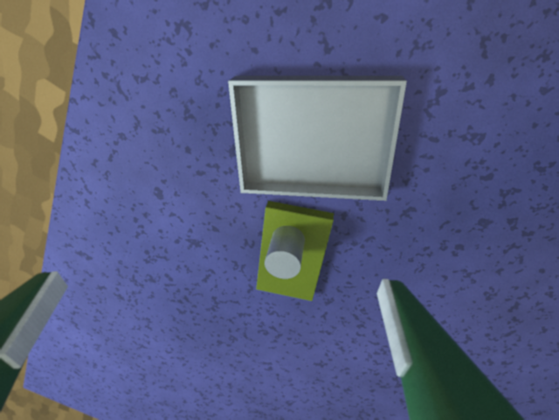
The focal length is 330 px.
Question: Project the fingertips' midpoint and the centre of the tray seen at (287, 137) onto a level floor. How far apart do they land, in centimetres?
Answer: 1.8

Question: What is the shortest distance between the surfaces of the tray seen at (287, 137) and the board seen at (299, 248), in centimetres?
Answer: 1.3

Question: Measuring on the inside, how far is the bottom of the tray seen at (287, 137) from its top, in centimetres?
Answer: 1.1

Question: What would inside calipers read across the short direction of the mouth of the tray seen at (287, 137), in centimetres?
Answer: 6.4

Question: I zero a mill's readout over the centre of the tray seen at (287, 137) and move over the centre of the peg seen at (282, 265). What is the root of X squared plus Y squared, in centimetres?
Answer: 7.4

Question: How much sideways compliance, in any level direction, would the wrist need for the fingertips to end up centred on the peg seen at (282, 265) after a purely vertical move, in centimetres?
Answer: 7.2

